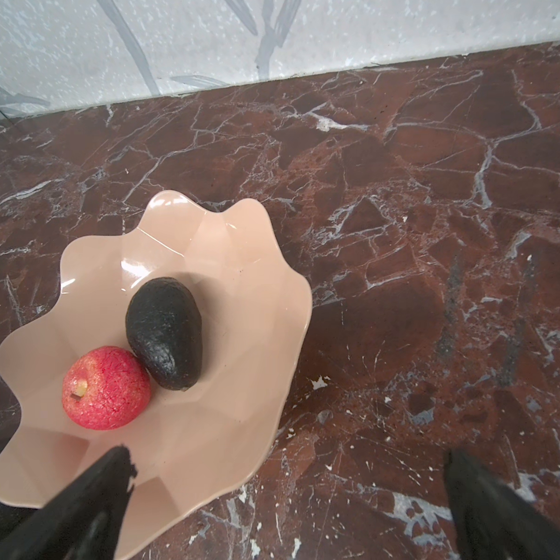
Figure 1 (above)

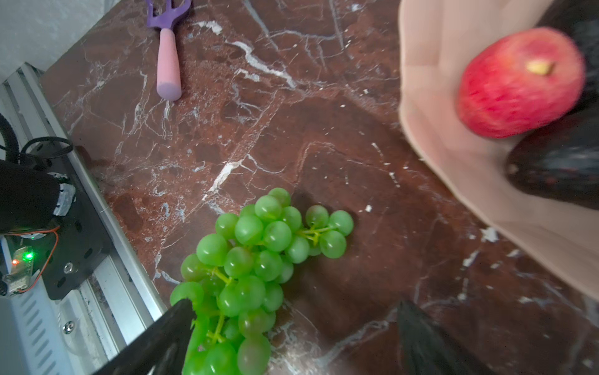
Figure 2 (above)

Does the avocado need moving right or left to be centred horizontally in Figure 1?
Right.

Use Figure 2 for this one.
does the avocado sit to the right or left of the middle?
Right.

